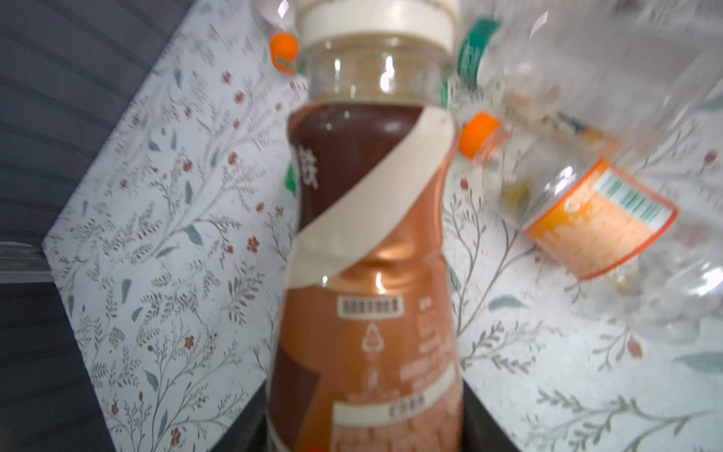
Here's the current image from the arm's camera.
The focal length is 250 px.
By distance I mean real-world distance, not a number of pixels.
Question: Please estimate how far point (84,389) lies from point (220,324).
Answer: About 12.3 inches

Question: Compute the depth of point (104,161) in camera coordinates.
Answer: About 15.4 inches

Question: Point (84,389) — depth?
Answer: About 15.0 inches

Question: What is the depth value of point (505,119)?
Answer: About 8.2 inches

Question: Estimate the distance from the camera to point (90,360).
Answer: About 13.2 inches

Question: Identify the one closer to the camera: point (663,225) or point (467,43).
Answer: Point (663,225)

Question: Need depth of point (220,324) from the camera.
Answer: About 10.8 inches

